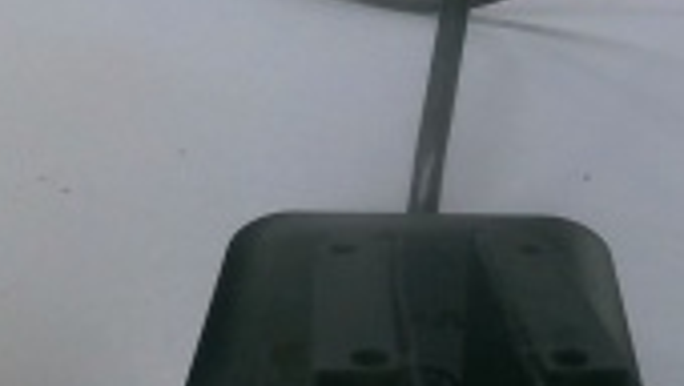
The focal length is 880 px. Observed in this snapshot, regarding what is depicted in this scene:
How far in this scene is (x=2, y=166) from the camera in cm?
26.7

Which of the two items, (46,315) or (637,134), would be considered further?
(637,134)

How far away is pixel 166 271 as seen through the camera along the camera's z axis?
0.732ft

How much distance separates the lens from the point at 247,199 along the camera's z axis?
24.7 cm

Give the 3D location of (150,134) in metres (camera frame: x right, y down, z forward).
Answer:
(-0.060, -0.018, 0.277)

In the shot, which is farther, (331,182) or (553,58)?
(553,58)

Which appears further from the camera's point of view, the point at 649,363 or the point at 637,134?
the point at 637,134

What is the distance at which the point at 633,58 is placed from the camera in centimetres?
30.6

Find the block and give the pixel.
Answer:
[416, 307]

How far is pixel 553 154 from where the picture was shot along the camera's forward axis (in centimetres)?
26.0

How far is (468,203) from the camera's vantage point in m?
0.24

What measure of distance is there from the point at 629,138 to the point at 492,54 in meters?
0.07

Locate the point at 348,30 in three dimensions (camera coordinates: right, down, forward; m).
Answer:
(0.002, -0.061, 0.333)

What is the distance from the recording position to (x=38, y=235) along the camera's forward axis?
0.778 feet

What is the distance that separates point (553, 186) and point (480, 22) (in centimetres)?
10.9

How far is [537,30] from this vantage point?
327 millimetres

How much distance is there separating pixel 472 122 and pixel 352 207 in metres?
0.06

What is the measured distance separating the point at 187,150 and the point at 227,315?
0.17m
